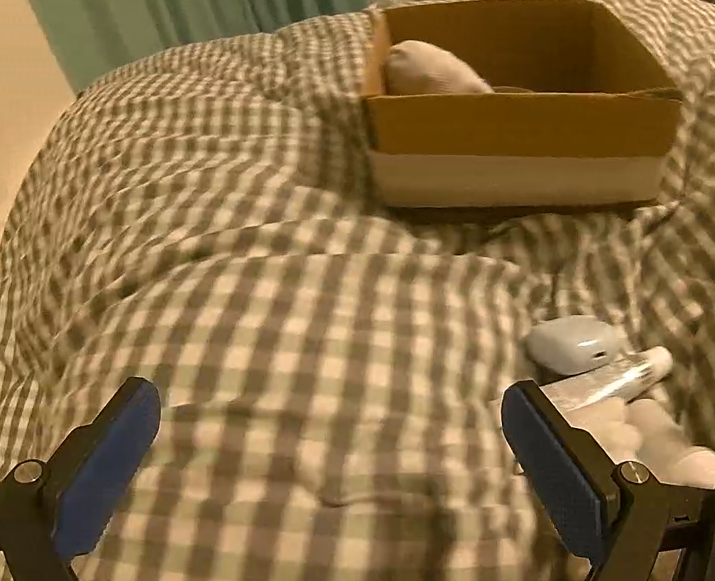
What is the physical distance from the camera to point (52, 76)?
2.060 feet

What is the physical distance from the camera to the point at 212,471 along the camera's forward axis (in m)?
0.13

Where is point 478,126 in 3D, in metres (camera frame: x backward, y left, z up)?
(-0.237, -0.075, 0.099)

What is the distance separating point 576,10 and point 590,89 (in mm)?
85

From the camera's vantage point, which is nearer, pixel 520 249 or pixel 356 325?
pixel 356 325

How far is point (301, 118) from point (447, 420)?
1.009ft

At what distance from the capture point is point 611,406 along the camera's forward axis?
0.17 metres

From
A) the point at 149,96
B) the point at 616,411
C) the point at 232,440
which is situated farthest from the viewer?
the point at 149,96

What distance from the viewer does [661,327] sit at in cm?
21.7

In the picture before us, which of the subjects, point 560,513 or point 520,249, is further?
point 520,249

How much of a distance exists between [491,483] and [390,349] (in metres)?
0.07

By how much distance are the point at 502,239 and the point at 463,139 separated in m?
0.08

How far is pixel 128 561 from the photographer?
111mm

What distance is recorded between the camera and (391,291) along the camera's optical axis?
215 millimetres

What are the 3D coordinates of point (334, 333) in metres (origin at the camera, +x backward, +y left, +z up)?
(-0.185, 0.010, -0.019)

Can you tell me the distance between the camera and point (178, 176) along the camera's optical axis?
26.2 centimetres

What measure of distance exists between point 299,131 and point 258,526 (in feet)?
1.07

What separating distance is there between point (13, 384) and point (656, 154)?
0.58 m

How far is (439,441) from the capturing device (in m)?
0.16

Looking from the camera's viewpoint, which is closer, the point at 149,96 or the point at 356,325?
the point at 356,325

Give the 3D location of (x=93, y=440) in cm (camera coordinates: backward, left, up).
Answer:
(-7.5, 5.6, -3.4)

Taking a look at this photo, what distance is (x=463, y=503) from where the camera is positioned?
0.446 ft

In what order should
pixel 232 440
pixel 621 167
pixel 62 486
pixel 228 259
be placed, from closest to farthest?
pixel 62 486, pixel 232 440, pixel 228 259, pixel 621 167
